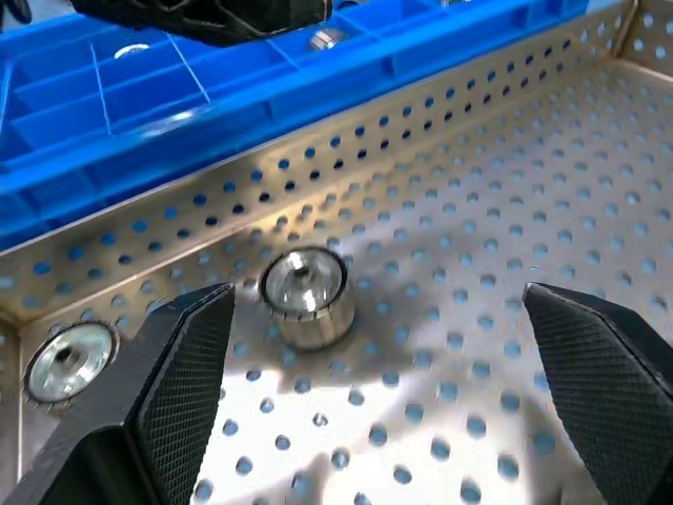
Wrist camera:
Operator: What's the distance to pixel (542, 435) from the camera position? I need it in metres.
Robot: 0.139 metres
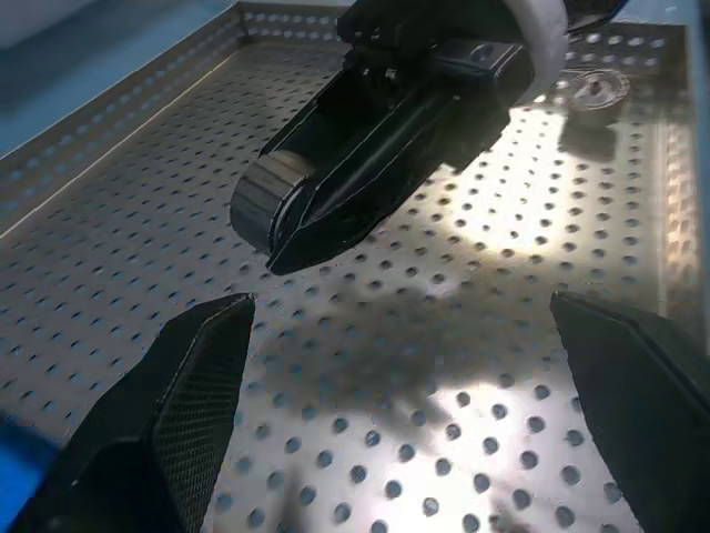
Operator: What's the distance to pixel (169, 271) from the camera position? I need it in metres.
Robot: 0.264 metres
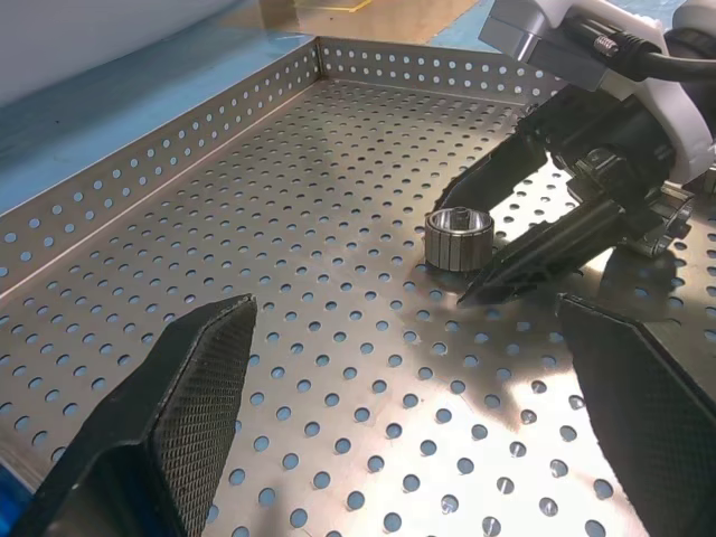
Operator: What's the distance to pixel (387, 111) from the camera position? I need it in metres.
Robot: 0.392 metres
